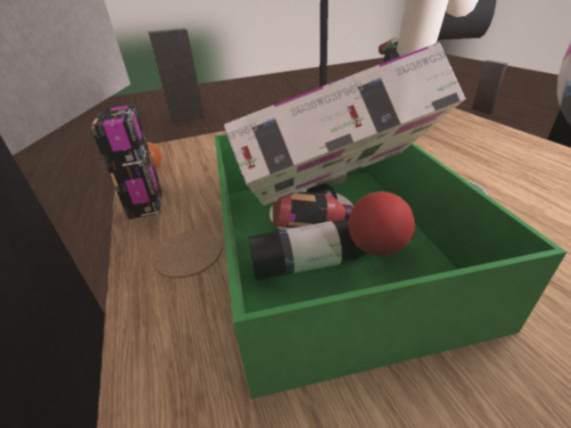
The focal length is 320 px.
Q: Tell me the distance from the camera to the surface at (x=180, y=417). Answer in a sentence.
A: The z-distance from the camera to the surface at (x=180, y=417) is 30.7 centimeters.
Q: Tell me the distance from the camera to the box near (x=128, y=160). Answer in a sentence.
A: The z-distance from the camera to the box near (x=128, y=160) is 52.7 centimeters.
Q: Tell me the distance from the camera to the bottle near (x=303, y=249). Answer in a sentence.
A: The z-distance from the camera to the bottle near (x=303, y=249) is 41.4 centimeters.
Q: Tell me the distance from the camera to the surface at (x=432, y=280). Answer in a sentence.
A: The z-distance from the camera to the surface at (x=432, y=280) is 27.2 centimeters.
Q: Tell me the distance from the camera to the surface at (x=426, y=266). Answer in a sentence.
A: The z-distance from the camera to the surface at (x=426, y=266) is 44.7 centimeters.
